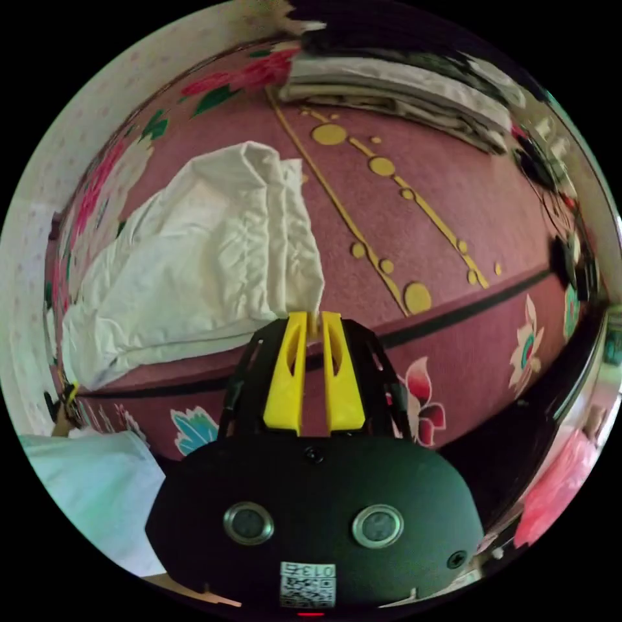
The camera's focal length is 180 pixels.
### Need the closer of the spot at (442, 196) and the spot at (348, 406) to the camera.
spot at (348, 406)

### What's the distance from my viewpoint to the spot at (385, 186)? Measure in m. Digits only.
0.194

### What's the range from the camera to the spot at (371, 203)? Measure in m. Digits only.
0.198

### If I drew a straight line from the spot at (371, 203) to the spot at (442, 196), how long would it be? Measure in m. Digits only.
0.112

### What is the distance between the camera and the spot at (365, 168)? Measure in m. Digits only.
0.196

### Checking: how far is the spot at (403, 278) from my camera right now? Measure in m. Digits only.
0.199

